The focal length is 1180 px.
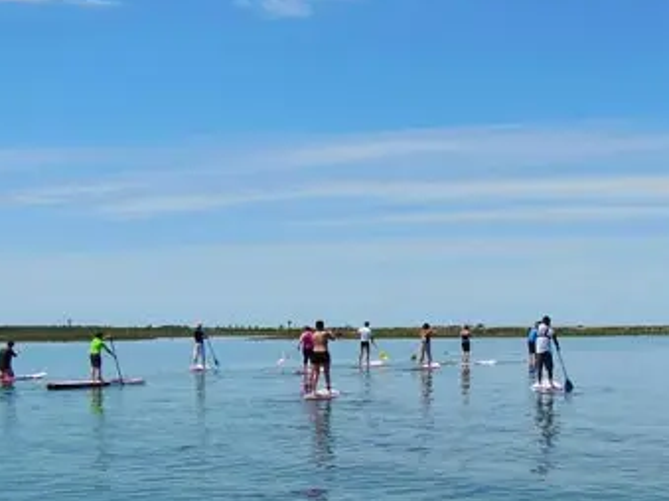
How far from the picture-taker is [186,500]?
820 inches

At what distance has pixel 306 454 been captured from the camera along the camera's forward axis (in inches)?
1045

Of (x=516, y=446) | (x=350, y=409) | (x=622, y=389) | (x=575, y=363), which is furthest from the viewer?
(x=575, y=363)

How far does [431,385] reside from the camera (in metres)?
51.3

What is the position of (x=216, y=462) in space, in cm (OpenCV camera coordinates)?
(-255, 458, 2551)

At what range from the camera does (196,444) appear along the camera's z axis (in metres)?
28.9

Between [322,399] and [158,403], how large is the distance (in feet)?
19.4

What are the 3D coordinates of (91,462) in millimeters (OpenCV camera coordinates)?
(-5362, 4698, 26230)

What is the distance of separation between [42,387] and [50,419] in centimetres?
1772

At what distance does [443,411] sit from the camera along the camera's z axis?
37.6 metres

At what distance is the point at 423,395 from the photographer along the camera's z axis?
44987 millimetres

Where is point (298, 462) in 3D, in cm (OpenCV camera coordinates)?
(-75, 454, 2524)

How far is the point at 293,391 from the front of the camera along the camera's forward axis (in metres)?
47.8

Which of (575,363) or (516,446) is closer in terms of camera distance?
(516,446)

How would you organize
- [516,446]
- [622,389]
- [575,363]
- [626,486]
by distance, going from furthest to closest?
[575,363] → [622,389] → [516,446] → [626,486]

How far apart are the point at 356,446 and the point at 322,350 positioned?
1530 centimetres

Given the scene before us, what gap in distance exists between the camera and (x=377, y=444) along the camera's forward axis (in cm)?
2844

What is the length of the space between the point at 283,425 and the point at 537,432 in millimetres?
7371

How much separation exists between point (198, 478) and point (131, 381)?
103ft

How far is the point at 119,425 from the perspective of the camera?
34637 millimetres

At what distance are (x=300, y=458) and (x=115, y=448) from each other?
5330mm
